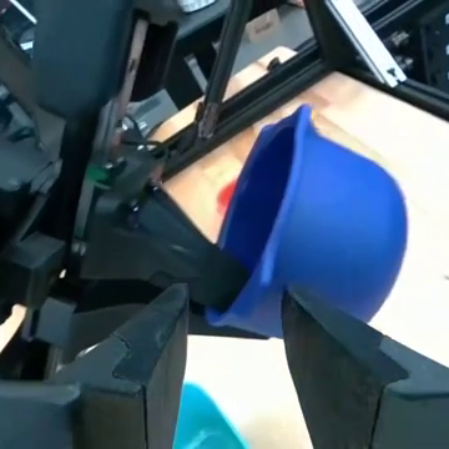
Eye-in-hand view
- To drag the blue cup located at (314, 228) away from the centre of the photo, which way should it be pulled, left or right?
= right
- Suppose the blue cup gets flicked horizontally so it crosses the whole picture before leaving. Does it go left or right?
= left
